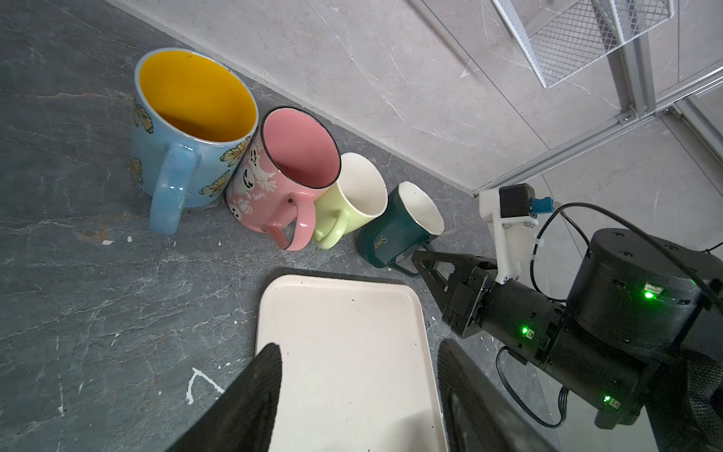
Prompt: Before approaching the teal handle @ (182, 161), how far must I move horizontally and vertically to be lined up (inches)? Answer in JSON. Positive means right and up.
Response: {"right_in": -5, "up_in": 2}

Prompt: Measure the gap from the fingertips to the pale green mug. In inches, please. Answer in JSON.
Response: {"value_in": 8}

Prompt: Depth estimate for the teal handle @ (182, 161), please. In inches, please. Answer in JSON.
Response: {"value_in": 7}

